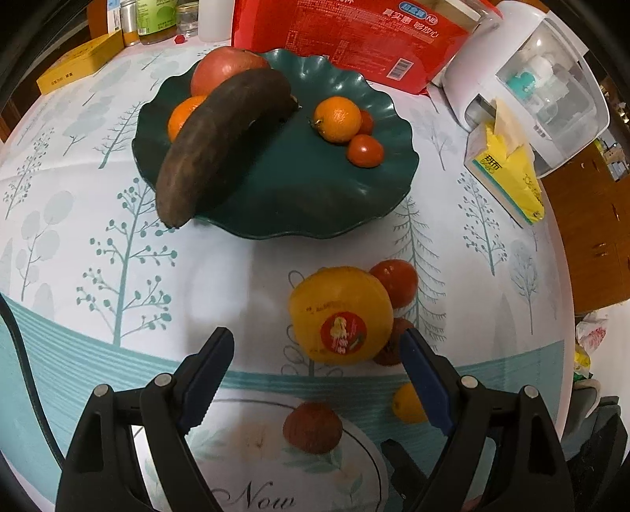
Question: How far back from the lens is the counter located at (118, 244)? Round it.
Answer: 0.13 m

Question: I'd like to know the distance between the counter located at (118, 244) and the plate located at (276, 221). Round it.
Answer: 0.11 m

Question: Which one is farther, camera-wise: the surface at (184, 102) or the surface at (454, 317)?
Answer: the surface at (454, 317)

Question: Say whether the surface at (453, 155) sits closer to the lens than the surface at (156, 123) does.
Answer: no

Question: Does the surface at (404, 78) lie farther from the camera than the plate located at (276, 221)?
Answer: yes

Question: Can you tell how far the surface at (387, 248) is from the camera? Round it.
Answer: 0.18 m

